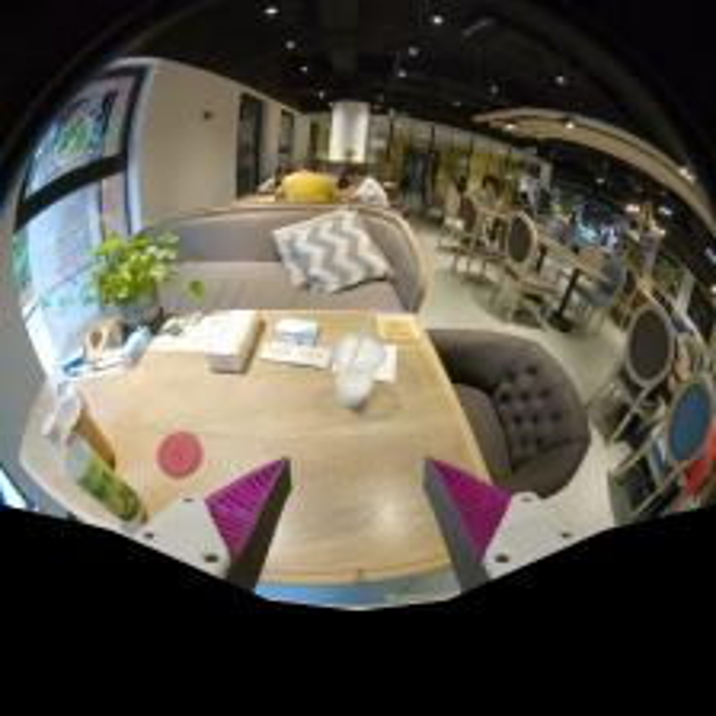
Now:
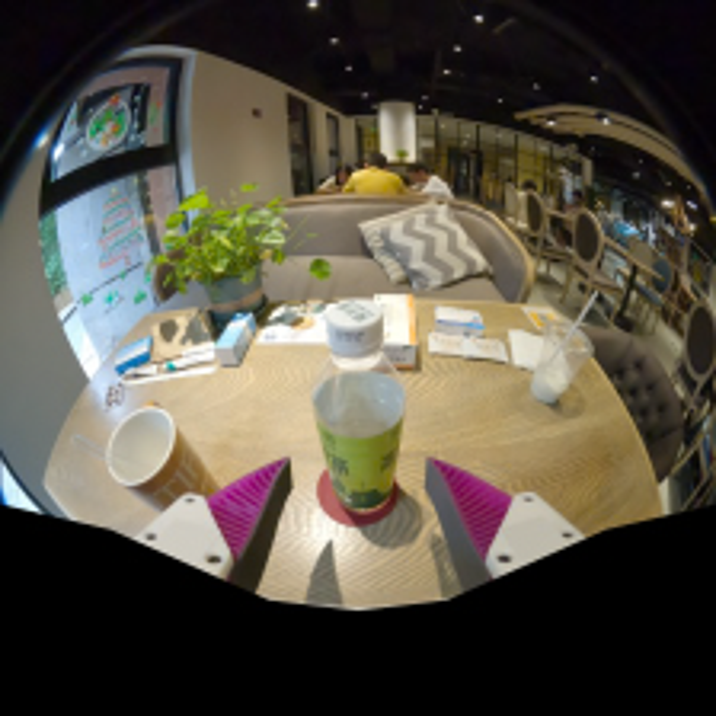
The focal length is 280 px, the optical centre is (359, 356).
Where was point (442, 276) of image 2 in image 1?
[339, 282]
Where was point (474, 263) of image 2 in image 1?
[374, 268]
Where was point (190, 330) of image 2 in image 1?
[109, 339]
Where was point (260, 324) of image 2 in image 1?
[154, 334]
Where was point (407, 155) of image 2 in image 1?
[355, 154]
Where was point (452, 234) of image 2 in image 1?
[354, 241]
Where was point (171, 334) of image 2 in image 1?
[97, 341]
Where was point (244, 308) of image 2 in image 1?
[144, 321]
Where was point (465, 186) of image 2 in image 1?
[417, 186]
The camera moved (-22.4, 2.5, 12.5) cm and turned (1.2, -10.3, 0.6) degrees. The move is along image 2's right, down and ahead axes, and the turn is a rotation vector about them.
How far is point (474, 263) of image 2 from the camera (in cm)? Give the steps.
Match in image 1: (374, 268)
Lens distortion: too large to triangulate
Depth ≈ 114.3 cm
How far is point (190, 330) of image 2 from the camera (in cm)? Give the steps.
Match in image 1: (109, 339)
Lens distortion: too large to triangulate
Depth ≈ 51.0 cm
